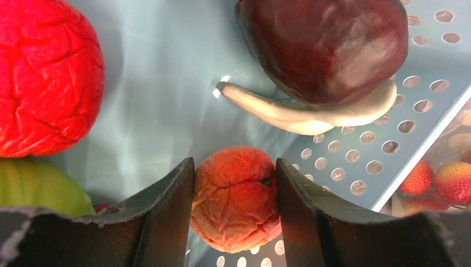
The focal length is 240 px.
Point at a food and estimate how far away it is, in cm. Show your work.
Location: (234, 221)
Opposite edges: (227, 148), (238, 251)
Size in the image = sqrt((238 - 227)**2 + (251 - 148)**2) = 104 px
Physical size ~ 5.5 cm
Distance from the camera = focal length * physical size / size in the image = 240 * 5.5 / 104 = 12.7 cm
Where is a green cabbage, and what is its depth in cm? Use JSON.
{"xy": [36, 184], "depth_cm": 9.2}
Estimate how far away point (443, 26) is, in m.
0.12
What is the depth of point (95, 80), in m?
0.09
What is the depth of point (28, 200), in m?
0.09
